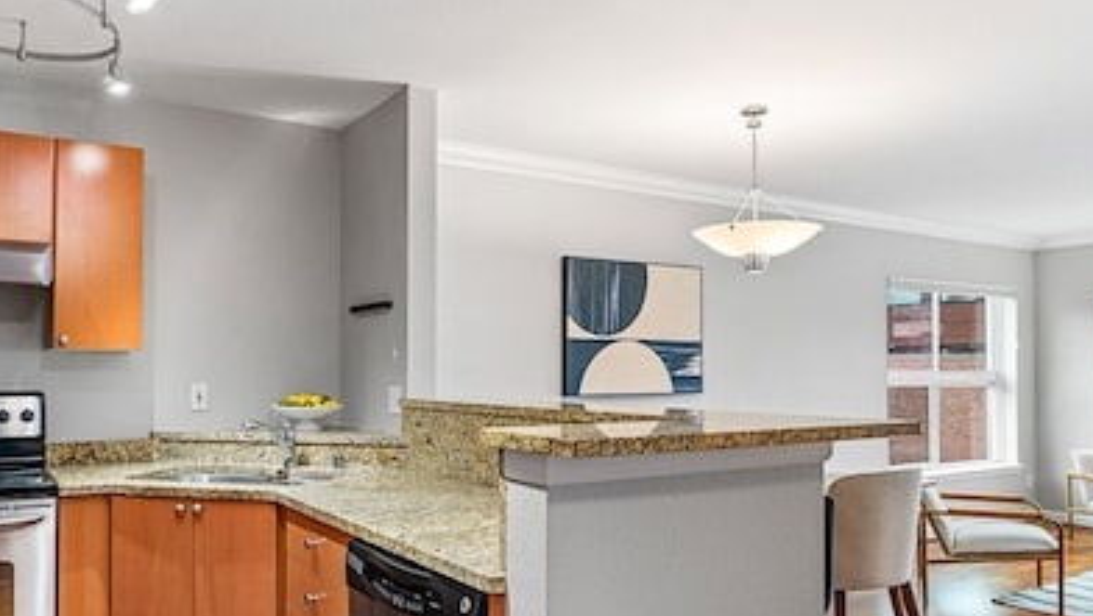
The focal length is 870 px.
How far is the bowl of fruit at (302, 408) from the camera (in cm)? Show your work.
Opposite edges: (270, 406), (343, 406)
True size ≈ 27.9 cm
Apparent size = 343 − 270 = 73 px
Depth = focal length × true size ÷ apparent size = 870 × 27.9 ÷ 73 = 332.5 cm
